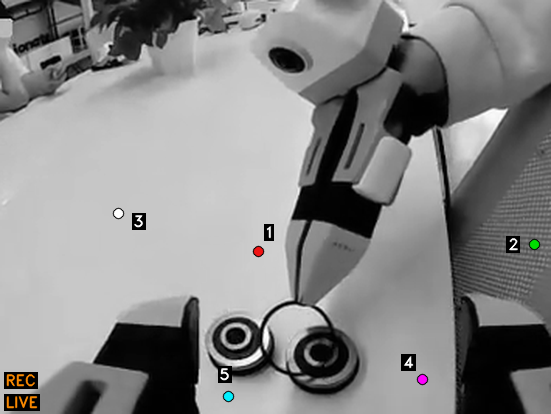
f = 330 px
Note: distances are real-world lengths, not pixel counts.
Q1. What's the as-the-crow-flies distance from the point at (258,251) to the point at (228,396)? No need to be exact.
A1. About 127 millimetres, straight-line.

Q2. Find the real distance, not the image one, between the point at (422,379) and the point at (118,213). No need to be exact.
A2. Looks like 328 millimetres.

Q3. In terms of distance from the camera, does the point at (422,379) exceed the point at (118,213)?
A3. nope

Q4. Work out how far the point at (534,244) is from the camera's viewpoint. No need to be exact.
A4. Maybe 173 millimetres.

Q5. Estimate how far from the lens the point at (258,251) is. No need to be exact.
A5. The point at (258,251) sits about 277 millimetres away.

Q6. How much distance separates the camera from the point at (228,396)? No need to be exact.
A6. Estimated at 183 millimetres.

